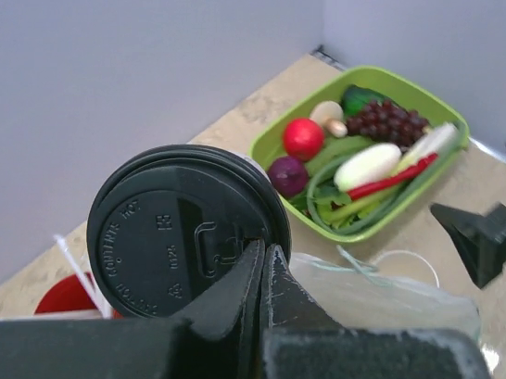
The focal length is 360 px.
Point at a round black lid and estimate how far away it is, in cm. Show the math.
Position in the image: (173, 218)
Opposite edges: (91, 266), (267, 179)
Apparent size = √((267 − 91)² + (266 − 179)²) = 196 px
True size ≈ 8.0 cm
Depth = focal length × true size ÷ apparent size = 360 × 8.0 ÷ 196 = 14.7 cm
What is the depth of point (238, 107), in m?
0.817
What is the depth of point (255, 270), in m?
0.108
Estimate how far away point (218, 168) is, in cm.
14.4
